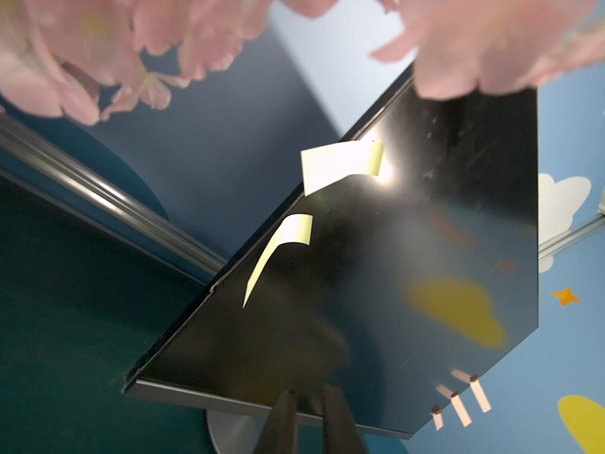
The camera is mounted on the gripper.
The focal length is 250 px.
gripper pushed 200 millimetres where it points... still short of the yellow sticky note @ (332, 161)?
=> No.
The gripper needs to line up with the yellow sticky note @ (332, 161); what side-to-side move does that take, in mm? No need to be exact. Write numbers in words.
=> Right by twelve millimetres.
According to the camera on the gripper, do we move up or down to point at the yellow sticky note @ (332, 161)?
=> Up.
